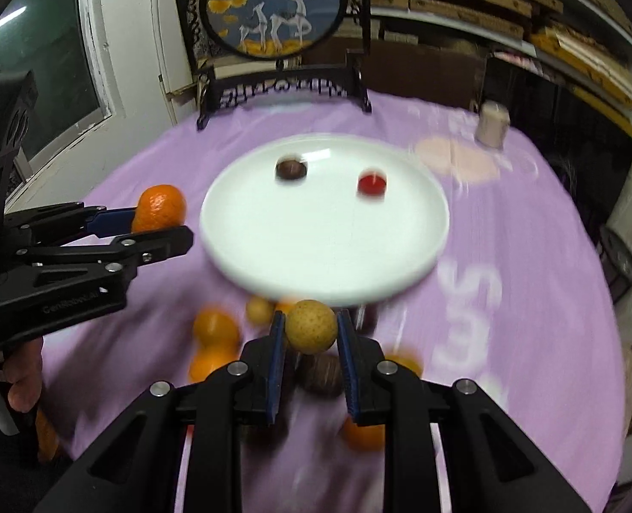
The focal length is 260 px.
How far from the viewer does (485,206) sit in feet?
0.95

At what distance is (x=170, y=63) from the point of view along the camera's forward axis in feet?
3.27

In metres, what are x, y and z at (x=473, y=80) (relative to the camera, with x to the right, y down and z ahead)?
(0.695, -0.766, 0.804)

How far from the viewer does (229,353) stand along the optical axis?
0.547ft

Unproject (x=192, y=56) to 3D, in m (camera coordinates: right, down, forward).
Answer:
(-0.274, -0.444, 0.409)

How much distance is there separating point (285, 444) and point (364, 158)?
330 mm

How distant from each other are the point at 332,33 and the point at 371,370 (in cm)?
61.5

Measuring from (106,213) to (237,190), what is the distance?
0.18 metres

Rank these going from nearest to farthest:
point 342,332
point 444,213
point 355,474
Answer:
1. point 342,332
2. point 355,474
3. point 444,213

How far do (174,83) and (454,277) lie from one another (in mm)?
1636

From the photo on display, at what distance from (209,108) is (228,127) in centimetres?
13.6

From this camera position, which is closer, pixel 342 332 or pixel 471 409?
pixel 471 409

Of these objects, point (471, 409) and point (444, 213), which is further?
point (444, 213)

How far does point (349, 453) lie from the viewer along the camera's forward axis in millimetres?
140

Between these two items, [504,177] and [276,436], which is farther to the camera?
[504,177]

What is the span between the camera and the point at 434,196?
0.26 m

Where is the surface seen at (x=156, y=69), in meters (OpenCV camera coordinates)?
(-0.861, -1.007, 0.948)

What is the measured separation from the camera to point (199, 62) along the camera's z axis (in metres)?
1.10

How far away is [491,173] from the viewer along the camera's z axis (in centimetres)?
34.1

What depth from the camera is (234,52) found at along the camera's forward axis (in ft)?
1.38

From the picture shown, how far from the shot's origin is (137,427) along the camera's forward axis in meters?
0.05

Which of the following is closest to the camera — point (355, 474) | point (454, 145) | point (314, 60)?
point (355, 474)

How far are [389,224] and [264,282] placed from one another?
0.15 meters
